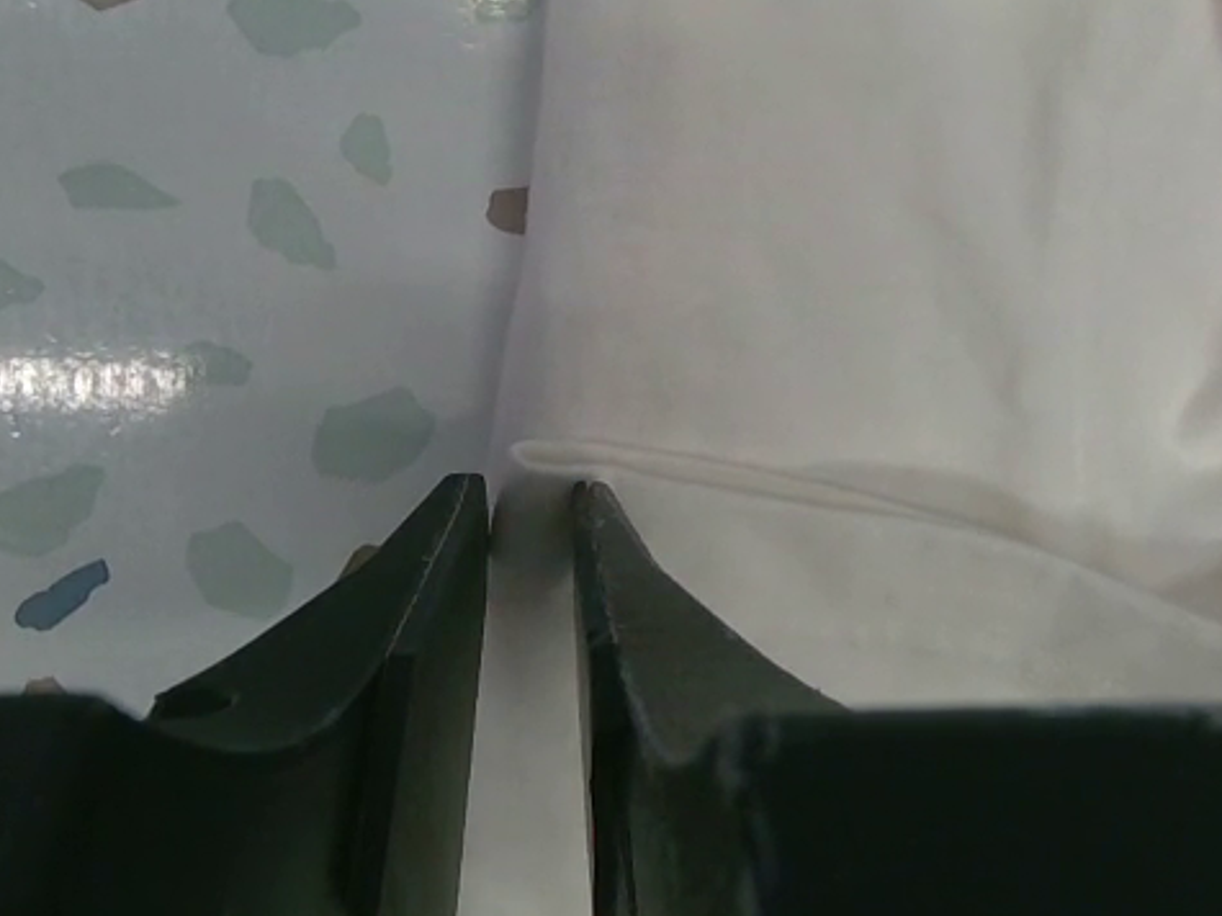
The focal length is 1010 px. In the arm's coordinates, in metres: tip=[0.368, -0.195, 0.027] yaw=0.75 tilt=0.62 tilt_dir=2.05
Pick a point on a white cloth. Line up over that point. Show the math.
White cloth: at (953, 312)
Spot straight below the gripper: (513, 464)
Gap right in the picture ≈ 0.073 m
Gap up in the picture ≈ 0.023 m
Picture right, in the arm's axes = (cos(yaw), sin(yaw)) = (cos(0.75), sin(0.75)) = (0.732, 0.682)
Picture up, in the arm's axes = (-sin(yaw), cos(yaw)) = (-0.682, 0.732)
Move = gap right × picture right + gap up × picture up = 0.073 × (0.732, 0.682) + 0.023 × (-0.682, 0.732) = (0.038, 0.067) m
New position = tip + move = (0.368, -0.195) + (0.038, 0.067) = (0.406, -0.128) m
Length of the move = √(0.038² + 0.067²) = 0.077 m
Lined up before the move (within 0.02 m)? 0.077 ≥ 0.02, so no
